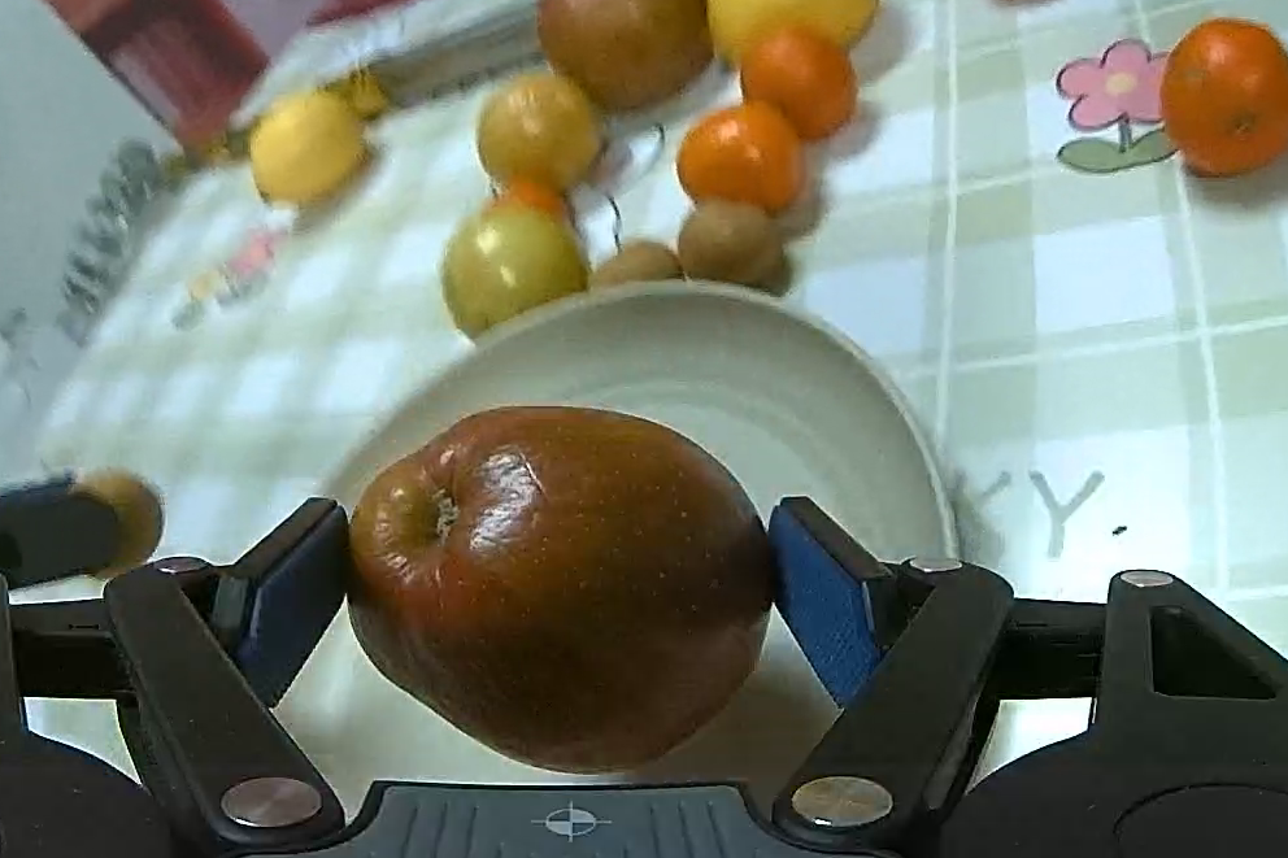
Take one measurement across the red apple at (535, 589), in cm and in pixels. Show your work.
Actual size ≈ 5.8 cm
Endpoints: (351, 589), (774, 589)
Size in pixels = 774 − 351 = 423 px
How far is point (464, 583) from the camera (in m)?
0.117
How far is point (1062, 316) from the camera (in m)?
0.217
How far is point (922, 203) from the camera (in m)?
0.268
